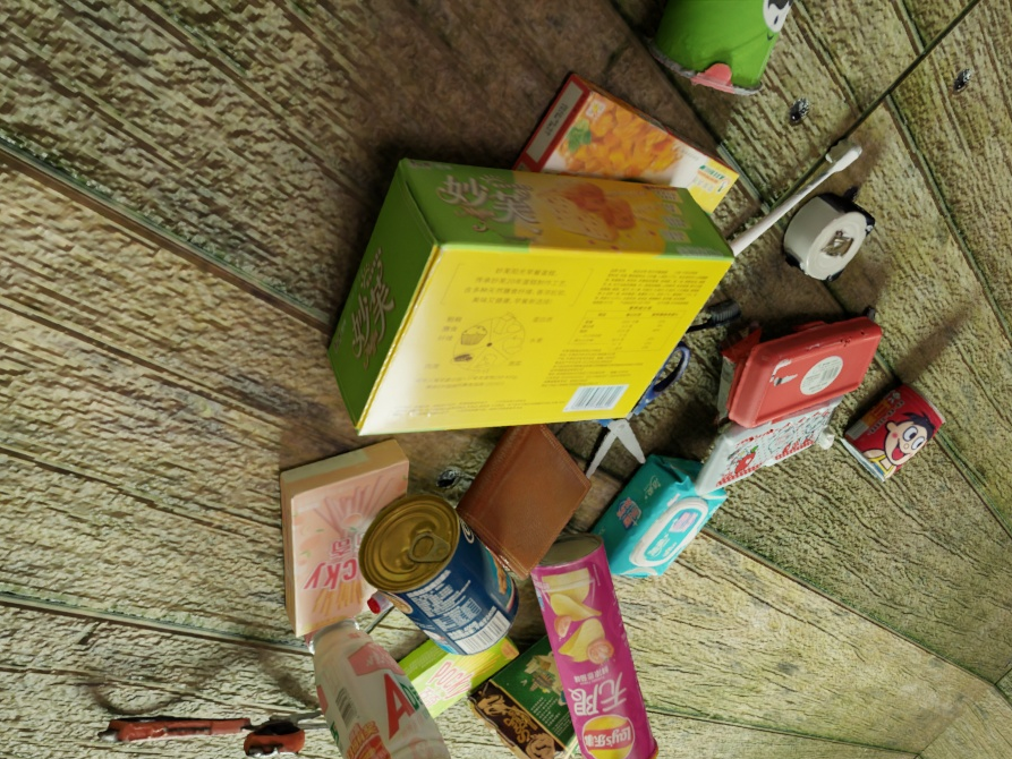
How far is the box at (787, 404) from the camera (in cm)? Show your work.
Endpoints: (871, 317), (698, 492)
Physical span: about 22.2 cm
Span in pixels = sqrt((871 - 698)^2 + (492 - 317)^2) = 246 px
Focal length: about 1040 px
Distance from the camera = focal length * physical span / span in pixels = 1040 * 22.2 / 246 = 93.9 cm
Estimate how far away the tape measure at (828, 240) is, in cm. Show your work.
Endpoints: (857, 187), (802, 271)
Physical span: about 8.1 cm
Span in pixels = sqrt((857 - 802)^2 + (271 - 187)^2) = 100 px
Distance from the camera = focal length * physical span / span in pixels = 1040 * 8.1 / 100 = 84.2 cm
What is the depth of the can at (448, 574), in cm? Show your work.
Endpoints: (377, 515), (508, 632)
Physical span: about 12.6 cm
Span in pixels = sqrt((508 - 377)^2 + (632 - 515)^2) = 176 px
Distance from the camera = focal length * physical span / span in pixels = 1040 * 12.6 / 176 = 74.5 cm
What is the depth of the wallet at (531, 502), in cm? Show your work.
Endpoints: (560, 442), (486, 546)
Physical span: about 9.9 cm
Span in pixels = sqrt((560 - 486)^2 + (546 - 442)^2) = 128 px
Distance from the camera = focal length * physical span / span in pixels = 1040 * 9.9 / 128 = 80.4 cm
